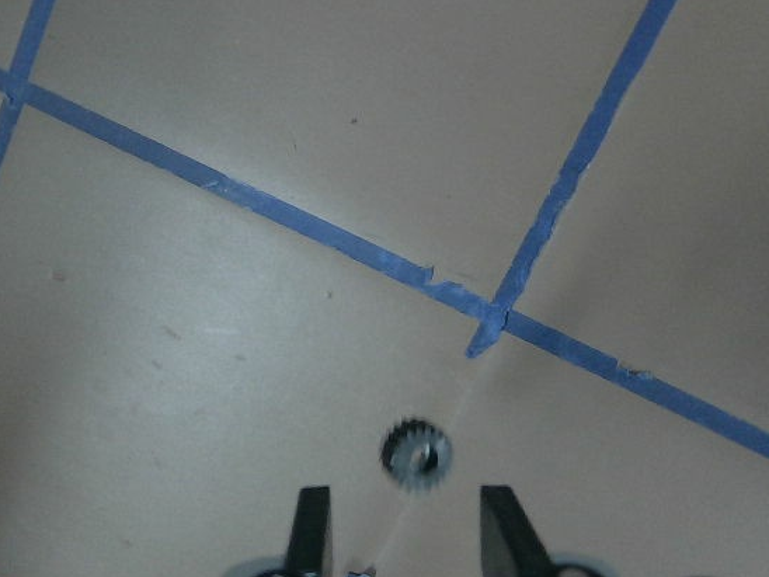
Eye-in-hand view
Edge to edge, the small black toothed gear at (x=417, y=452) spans 31mm.
